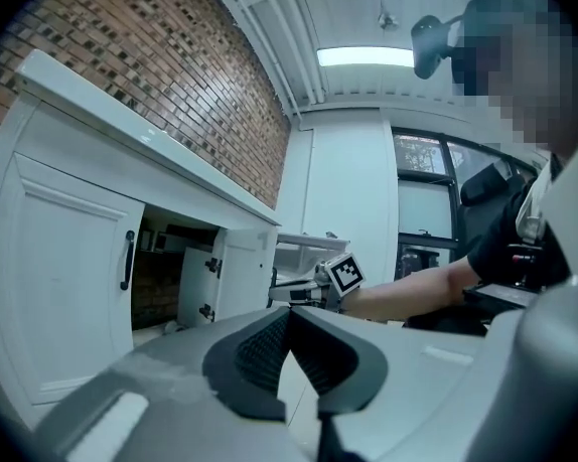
The z-distance from the camera to the surface at (297,113) is 1.81 m.
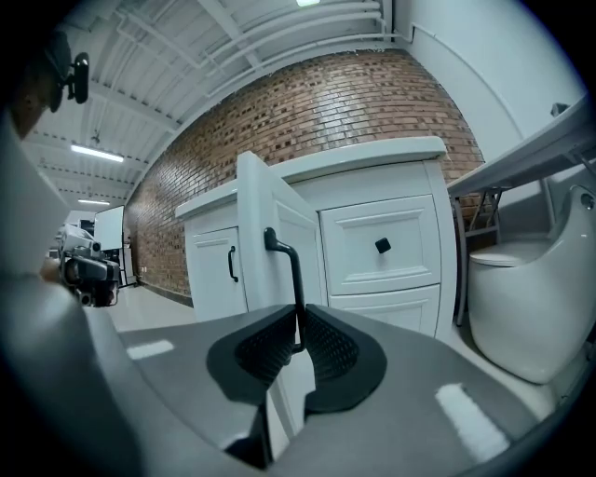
The z-distance from the camera to the surface at (329,276) is 0.33 m.
